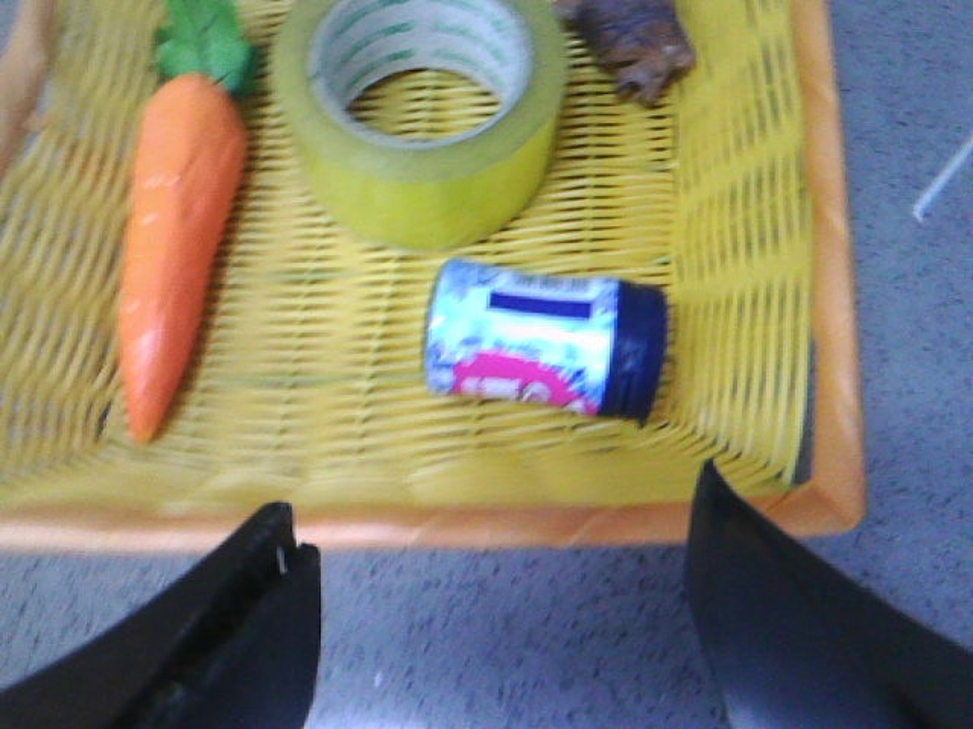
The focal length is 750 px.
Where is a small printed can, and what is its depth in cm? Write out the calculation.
Position in the image: (545, 337)
Edge pixels: (426, 326), (664, 354)
Apparent span = √((664 - 426)² + (354 - 326)²) = 240 px
True span ≈ 7.8 cm
Depth = focal length × true span / apparent span = 750 × 7.8 / 240 = 24.4 cm
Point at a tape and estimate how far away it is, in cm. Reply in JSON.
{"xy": [423, 113], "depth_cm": 34.0}
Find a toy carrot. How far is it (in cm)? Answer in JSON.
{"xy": [174, 228], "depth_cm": 28.4}
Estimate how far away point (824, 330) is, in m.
0.23
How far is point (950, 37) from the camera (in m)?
0.35
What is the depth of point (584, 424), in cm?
27.2
